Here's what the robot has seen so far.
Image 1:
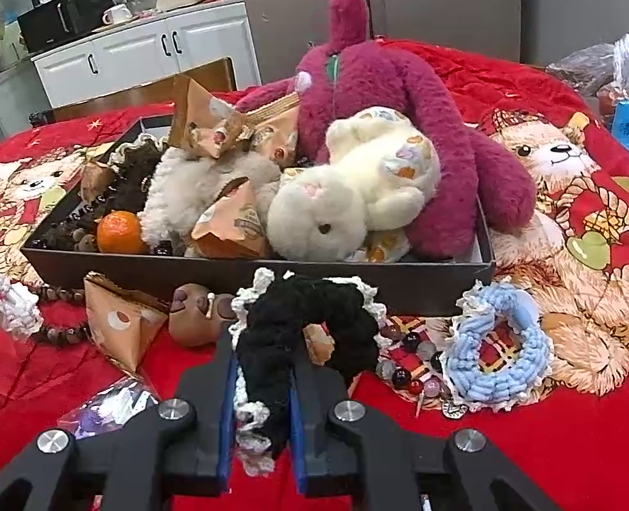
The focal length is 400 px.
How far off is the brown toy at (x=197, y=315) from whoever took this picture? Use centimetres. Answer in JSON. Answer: {"value_cm": 19.8}
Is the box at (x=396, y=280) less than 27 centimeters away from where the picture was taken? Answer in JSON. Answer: {"value": true}
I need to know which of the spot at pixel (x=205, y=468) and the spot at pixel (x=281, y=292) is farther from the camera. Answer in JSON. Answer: {"value": "spot at pixel (x=281, y=292)"}
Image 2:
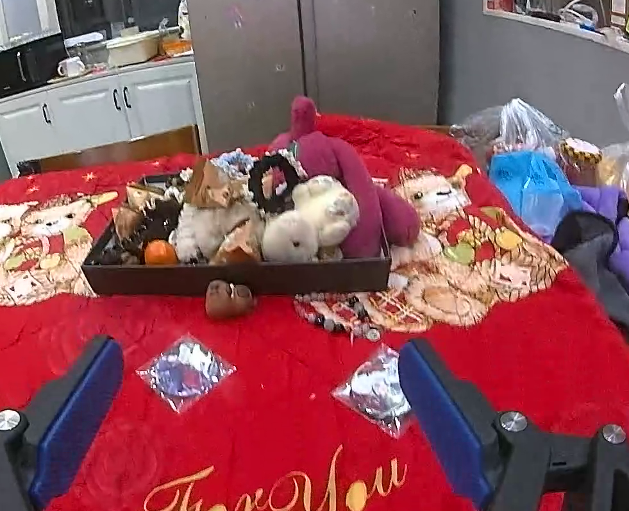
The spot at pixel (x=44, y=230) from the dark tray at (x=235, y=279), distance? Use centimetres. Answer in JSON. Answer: {"value_cm": 34.3}
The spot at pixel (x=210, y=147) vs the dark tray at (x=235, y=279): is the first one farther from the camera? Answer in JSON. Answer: {"value": true}
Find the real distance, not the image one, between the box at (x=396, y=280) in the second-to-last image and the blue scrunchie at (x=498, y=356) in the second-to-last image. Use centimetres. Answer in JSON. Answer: {"value_cm": 7.1}
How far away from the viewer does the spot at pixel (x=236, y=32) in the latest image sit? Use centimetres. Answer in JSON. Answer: {"value_cm": 118.6}
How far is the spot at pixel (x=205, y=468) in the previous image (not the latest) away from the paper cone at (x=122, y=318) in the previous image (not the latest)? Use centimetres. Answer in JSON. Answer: {"value_cm": 15.3}
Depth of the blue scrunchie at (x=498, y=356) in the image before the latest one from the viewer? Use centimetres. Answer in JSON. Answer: {"value_cm": 18.7}
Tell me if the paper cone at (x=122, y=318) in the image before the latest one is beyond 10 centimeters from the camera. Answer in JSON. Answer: {"value": true}
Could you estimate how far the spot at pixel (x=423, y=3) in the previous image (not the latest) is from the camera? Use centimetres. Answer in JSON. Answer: {"value_cm": 99.0}
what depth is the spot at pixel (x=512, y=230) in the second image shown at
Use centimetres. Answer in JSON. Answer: {"value_cm": 42.9}
